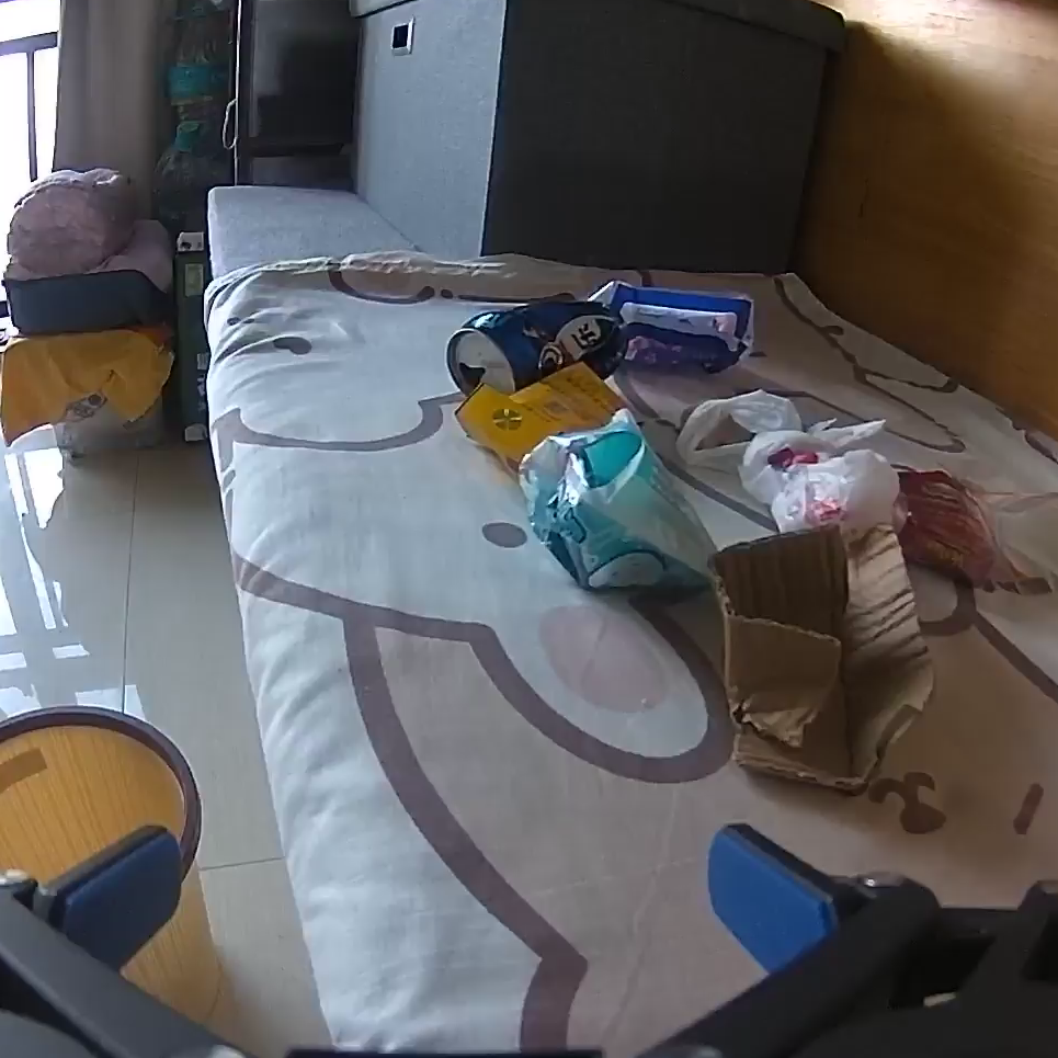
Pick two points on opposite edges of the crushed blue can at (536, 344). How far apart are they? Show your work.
Physical size: about 10.5 cm
Edge pixels: (447, 360), (620, 330)
Apparent size = sqrt((620 - 447)^2 + (360 - 330)^2) = 176 px
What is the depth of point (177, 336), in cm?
144.4
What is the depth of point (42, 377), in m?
1.345
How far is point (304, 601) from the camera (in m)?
0.314
